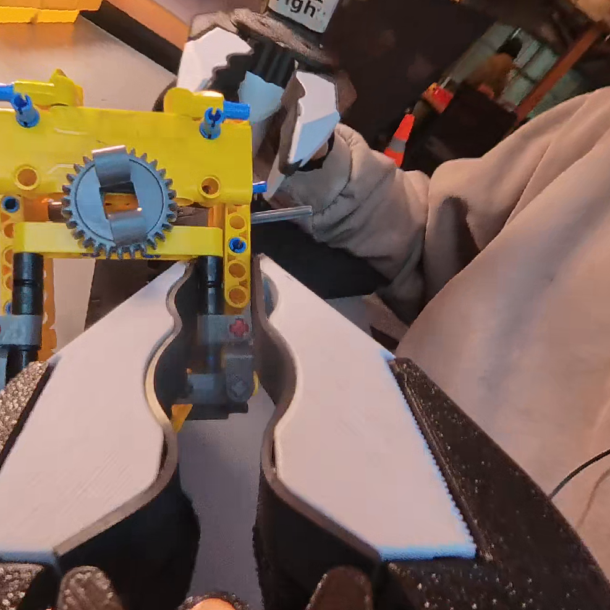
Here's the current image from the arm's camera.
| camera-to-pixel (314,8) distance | 313 mm |
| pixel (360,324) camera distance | 435 mm |
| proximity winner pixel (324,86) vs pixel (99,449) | pixel (99,449) |
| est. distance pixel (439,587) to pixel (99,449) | 50 mm |
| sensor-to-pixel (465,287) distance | 343 mm |
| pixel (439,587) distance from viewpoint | 63 mm |
